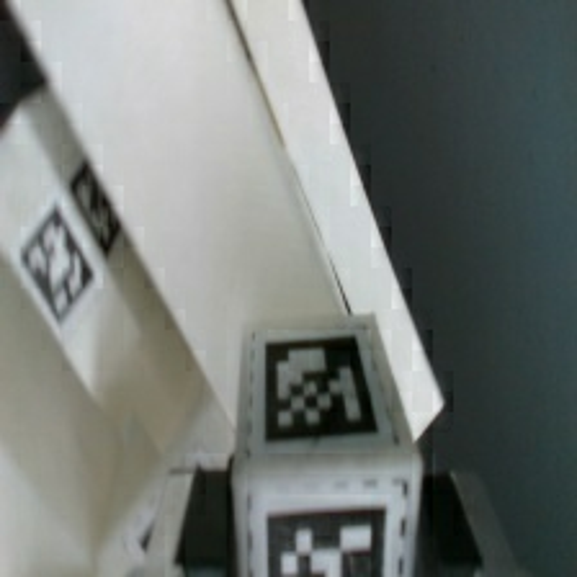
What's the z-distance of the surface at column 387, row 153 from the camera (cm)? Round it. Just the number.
20

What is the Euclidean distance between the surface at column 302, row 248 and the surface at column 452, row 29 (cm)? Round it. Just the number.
13

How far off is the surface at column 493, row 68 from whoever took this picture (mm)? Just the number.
193

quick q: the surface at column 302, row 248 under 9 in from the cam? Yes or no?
yes

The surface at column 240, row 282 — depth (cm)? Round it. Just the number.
9

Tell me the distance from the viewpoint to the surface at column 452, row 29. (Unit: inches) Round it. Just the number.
7

